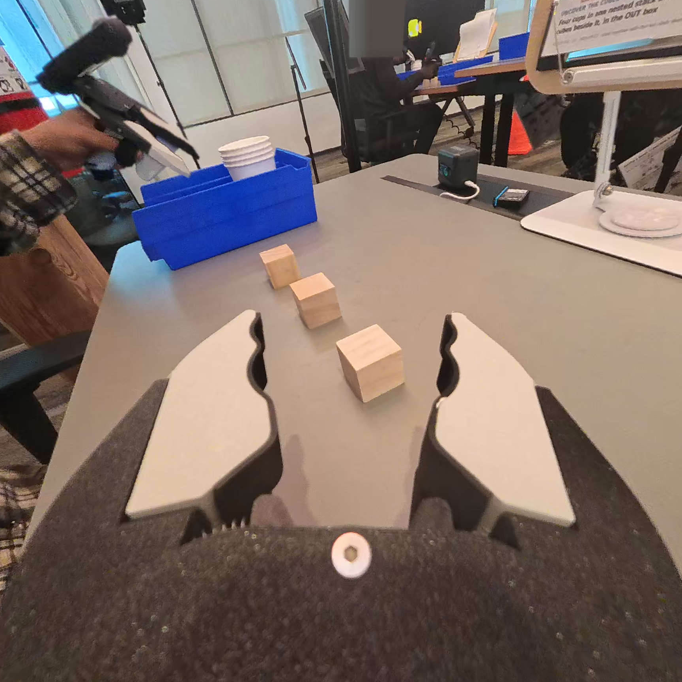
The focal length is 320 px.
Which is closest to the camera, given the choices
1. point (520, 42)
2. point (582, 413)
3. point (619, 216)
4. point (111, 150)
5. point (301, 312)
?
point (582, 413)

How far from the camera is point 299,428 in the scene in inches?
9.77

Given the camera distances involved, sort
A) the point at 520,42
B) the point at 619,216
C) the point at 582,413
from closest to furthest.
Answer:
the point at 582,413, the point at 619,216, the point at 520,42

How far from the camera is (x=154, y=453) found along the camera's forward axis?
2.76 inches

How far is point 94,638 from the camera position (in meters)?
0.043

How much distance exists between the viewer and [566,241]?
36.6cm

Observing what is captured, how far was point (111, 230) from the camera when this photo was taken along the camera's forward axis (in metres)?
2.178

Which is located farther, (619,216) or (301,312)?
(619,216)

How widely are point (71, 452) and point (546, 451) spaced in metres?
0.348

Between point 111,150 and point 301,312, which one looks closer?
point 301,312

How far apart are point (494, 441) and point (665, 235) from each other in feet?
1.413

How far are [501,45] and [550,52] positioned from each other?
2243 mm

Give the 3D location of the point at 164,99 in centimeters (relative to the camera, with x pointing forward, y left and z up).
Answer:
(393.1, 213.9, 295.6)

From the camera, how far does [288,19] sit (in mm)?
4116

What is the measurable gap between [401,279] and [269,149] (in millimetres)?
355

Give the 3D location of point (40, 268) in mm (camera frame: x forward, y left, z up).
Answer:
(673, 607, 149)

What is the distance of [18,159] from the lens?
41.2 cm

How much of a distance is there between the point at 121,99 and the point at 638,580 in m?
0.651

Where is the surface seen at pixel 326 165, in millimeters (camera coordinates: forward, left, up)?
(4418, 189, 2452)

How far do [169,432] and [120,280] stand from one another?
58.8 centimetres

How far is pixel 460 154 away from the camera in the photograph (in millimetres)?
531

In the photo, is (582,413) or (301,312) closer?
(582,413)

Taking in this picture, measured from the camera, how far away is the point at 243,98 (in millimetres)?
4347
